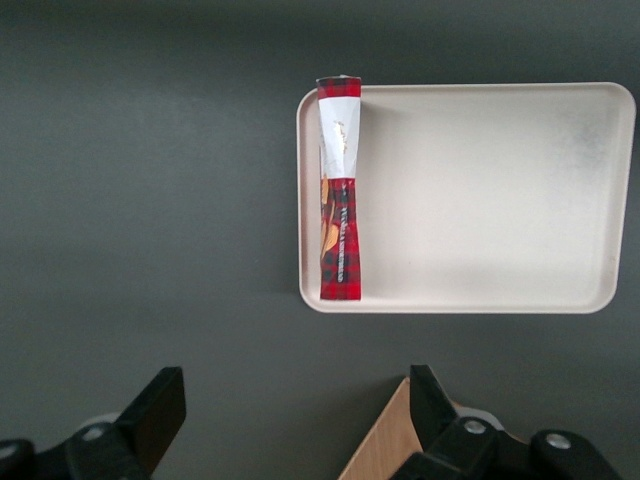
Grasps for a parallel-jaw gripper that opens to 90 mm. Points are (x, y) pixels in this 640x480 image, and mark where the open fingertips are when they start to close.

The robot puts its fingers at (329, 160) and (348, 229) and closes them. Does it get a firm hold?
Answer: No

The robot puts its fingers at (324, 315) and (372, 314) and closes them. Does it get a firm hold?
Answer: No

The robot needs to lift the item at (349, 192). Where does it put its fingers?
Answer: [[313, 193], [364, 192]]

